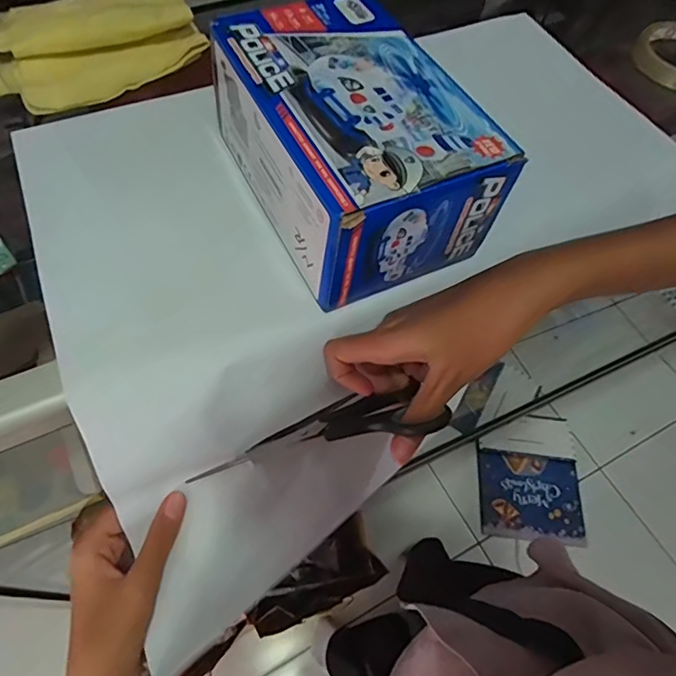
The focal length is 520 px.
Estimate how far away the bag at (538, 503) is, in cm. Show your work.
Edges: (479, 497), (580, 497)
True size ≈ 26.0 cm
Apparent size = 580 − 479 = 101 px
Distance from the camera = focal length × true size ÷ apparent size = 520 × 26.0 ÷ 101 = 133.9 cm
